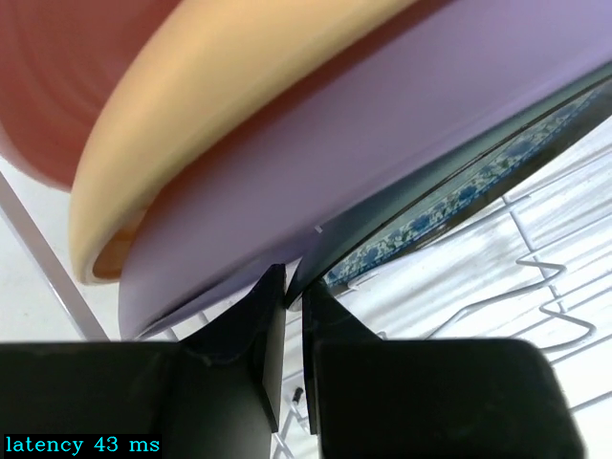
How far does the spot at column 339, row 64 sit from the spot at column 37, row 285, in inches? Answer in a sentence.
The spot at column 339, row 64 lies at a distance from the spot at column 37, row 285 of about 11.0 inches.
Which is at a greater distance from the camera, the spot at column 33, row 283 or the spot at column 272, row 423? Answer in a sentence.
From the camera's viewpoint, the farther of the spot at column 33, row 283 and the spot at column 272, row 423 is the spot at column 33, row 283.
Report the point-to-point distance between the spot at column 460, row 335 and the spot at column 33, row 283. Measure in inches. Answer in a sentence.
A string stretched from the spot at column 460, row 335 to the spot at column 33, row 283 would measure 11.5 inches.
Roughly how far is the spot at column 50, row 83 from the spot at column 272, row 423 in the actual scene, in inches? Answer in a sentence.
The straight-line distance between the spot at column 50, row 83 and the spot at column 272, row 423 is 5.1 inches.
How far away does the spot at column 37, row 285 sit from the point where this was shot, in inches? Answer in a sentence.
The range from the camera to the spot at column 37, row 285 is 10.1 inches.
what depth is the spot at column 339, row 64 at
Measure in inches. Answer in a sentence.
The photo places the spot at column 339, row 64 at a depth of 2.7 inches.
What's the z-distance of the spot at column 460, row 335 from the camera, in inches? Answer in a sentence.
The camera sees the spot at column 460, row 335 at a depth of 9.6 inches.
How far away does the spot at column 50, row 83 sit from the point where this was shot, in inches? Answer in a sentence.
The camera sees the spot at column 50, row 83 at a depth of 4.9 inches.
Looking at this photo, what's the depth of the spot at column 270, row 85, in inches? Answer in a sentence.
The range from the camera to the spot at column 270, row 85 is 2.6 inches.
